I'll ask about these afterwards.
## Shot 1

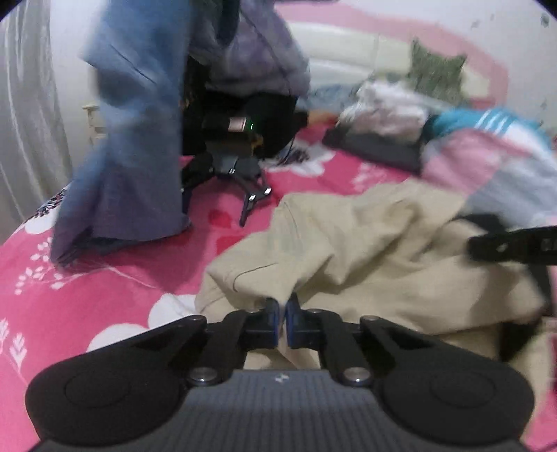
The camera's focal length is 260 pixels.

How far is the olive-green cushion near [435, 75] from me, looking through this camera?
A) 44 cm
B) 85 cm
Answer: B
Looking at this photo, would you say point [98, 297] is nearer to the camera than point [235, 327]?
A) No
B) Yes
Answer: A
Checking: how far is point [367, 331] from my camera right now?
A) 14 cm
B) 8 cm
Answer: B
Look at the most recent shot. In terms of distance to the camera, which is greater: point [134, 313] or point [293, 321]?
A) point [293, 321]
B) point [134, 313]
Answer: B
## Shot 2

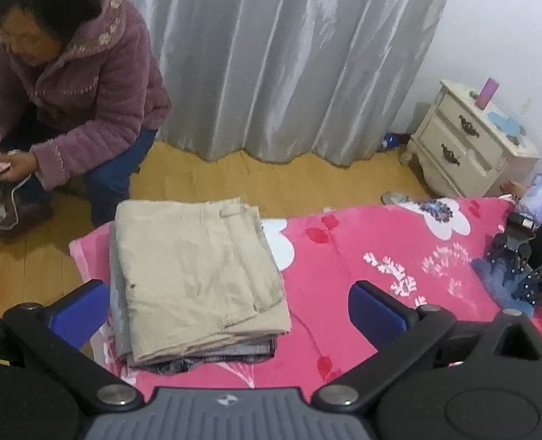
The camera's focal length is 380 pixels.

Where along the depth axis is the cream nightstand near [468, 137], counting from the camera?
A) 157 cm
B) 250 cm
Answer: A
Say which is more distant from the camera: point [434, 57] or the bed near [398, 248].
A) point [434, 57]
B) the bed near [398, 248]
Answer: A
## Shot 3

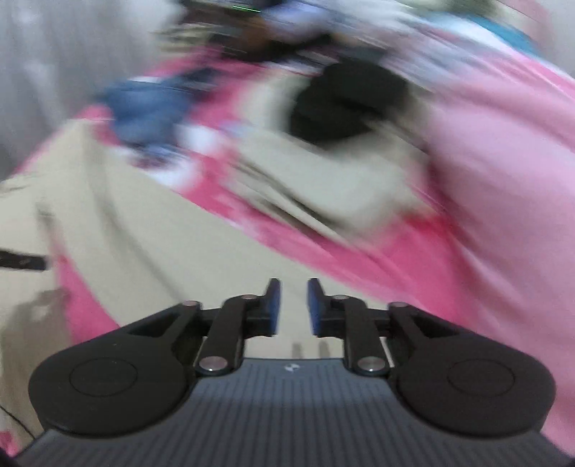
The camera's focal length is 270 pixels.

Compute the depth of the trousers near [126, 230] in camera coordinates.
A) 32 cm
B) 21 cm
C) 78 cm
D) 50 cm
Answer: A
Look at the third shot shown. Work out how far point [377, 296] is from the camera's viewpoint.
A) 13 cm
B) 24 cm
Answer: B
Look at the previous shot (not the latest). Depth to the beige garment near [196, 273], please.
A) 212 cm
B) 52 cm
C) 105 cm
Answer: B
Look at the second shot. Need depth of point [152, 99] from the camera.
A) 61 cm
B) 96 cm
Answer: B
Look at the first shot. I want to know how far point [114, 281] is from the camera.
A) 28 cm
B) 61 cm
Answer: A
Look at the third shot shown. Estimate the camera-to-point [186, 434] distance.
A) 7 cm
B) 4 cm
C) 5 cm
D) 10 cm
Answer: B
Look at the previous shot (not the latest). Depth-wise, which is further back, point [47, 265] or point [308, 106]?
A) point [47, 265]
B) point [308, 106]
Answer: B
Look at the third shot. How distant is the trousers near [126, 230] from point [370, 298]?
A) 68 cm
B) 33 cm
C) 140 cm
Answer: B
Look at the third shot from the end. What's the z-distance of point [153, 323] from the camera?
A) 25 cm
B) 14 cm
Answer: A
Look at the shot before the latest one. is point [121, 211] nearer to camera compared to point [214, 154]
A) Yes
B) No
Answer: A
